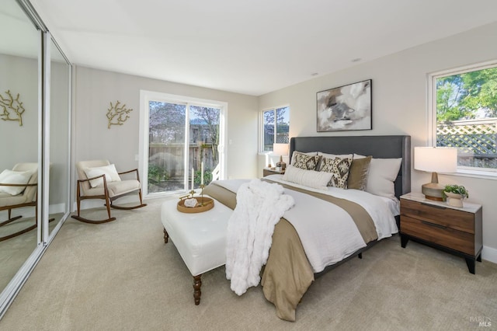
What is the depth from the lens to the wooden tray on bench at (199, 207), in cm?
219.3
